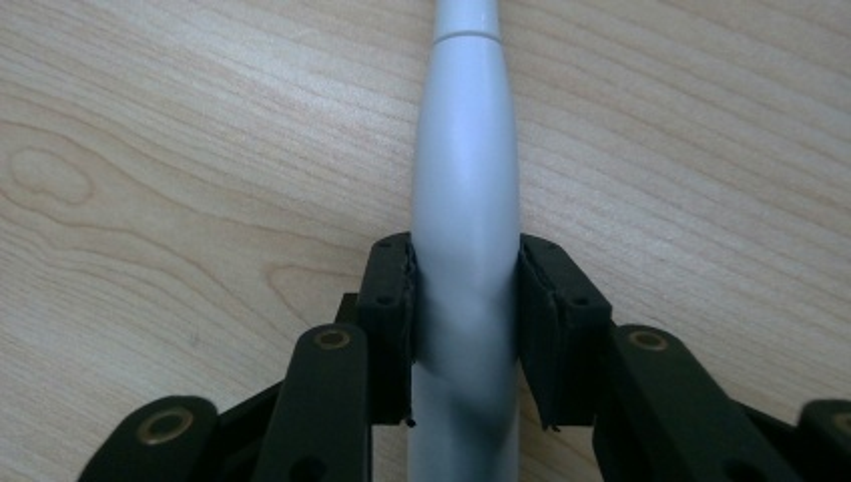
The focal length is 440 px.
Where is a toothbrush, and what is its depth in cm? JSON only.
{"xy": [464, 231], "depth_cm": 8.3}
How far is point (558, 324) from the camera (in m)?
0.071
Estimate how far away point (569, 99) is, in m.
0.113
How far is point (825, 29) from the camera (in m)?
0.110
